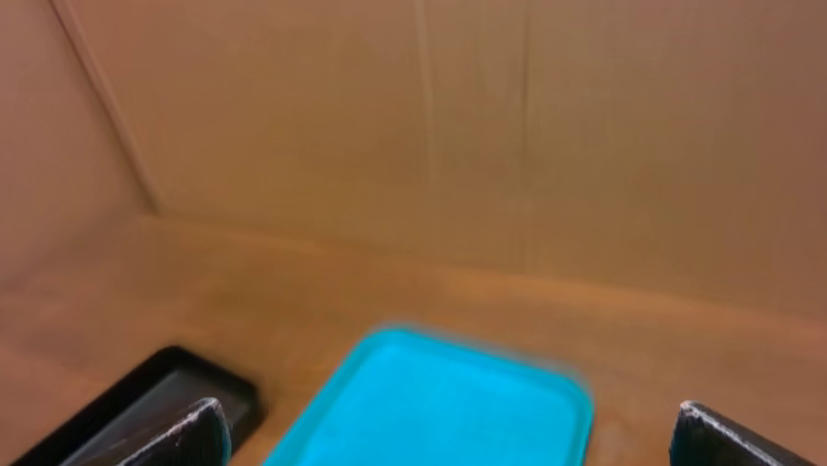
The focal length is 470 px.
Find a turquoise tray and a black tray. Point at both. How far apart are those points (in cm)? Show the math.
Turquoise tray: at (440, 429), depth ~ 50.8 cm
Black tray: at (176, 378), depth ~ 60.4 cm
Offset in the image plane ~ 35.0 cm
Depth offset = 60.4 - 50.8 = 9.6 cm
Straight-line distance = sqrt(offset in the image plane**2 + depth offset**2) = sqrt(35.0**2 + 9.6**2) = 36.3 cm
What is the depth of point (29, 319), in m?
0.749
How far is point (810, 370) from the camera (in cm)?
52.9
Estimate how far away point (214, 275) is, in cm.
80.8
